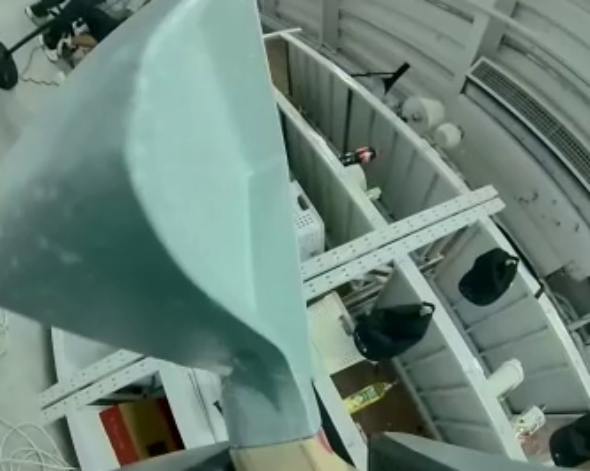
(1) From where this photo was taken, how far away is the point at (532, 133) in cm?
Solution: 123.1 cm.
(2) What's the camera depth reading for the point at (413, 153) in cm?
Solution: About 120.8 cm.
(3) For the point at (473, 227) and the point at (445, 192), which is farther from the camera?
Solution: the point at (445, 192)
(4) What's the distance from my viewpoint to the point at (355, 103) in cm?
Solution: The depth is 149.1 cm.
